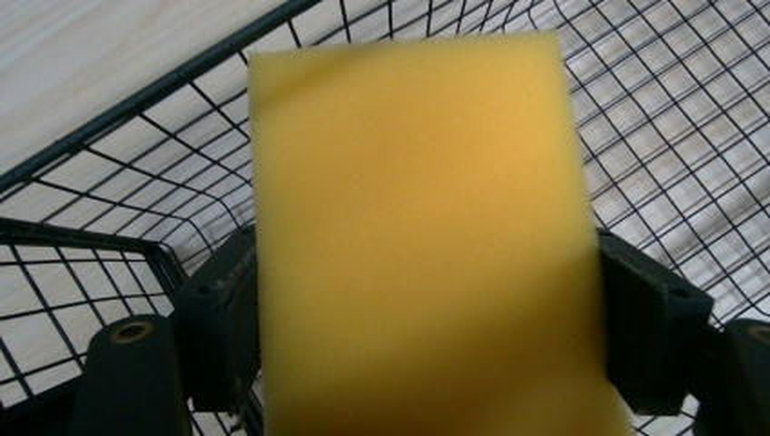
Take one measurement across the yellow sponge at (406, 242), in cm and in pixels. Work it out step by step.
Actual size ≈ 6.8 cm
Edge pixels: (258, 250), (594, 233)
Apparent size = √((594 − 258)² + (250 − 233)²) = 336 px
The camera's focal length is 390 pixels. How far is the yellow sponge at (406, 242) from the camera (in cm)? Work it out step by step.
Distance = focal length × actual size / apparent size = 390 × 6.8 / 336 = 7.9 cm
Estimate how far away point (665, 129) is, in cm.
15.4
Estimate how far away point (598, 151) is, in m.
0.153
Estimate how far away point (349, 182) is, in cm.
7.8
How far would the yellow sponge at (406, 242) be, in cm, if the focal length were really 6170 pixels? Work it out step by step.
Distance = focal length × actual size / apparent size = 6170 × 6.8 / 336 = 124.9 cm
